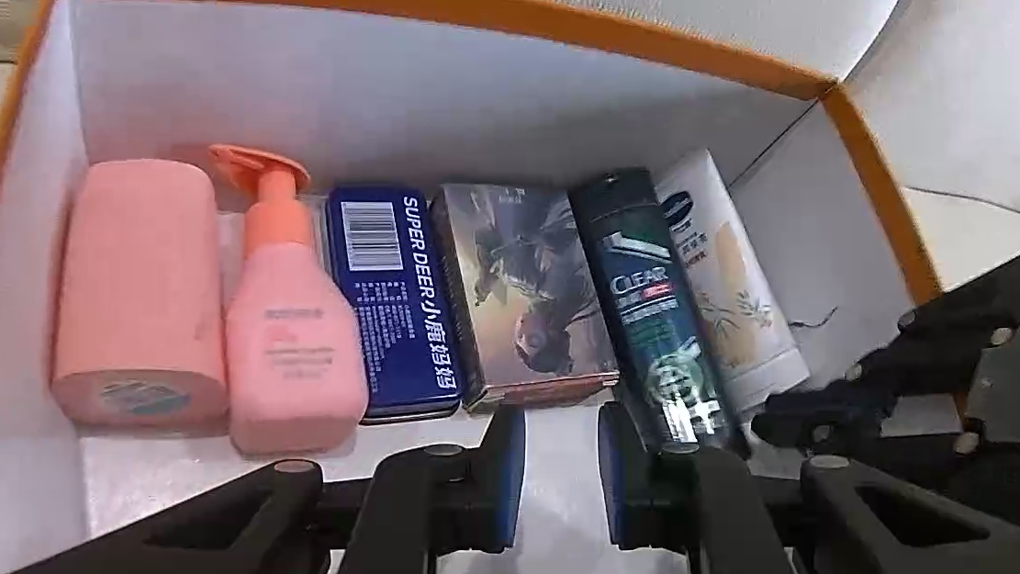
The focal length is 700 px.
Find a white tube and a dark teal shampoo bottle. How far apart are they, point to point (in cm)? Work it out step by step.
White tube: pixel (729, 278), depth ~ 29.1 cm
Dark teal shampoo bottle: pixel (655, 306), depth ~ 28.0 cm
Gap across the image ~ 3.5 cm
Depth gap = 29.1 - 28.0 = 1.1 cm
Distance = sqrt(gap across the image**2 + depth gap**2) = sqrt(3.5**2 + 1.1**2) = 3.7 cm
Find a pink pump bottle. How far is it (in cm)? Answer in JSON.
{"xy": [293, 324], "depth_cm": 19.6}
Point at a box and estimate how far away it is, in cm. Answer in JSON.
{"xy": [868, 162], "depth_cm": 26.8}
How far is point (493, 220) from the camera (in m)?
0.27
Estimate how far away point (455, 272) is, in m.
0.25
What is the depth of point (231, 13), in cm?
17.2
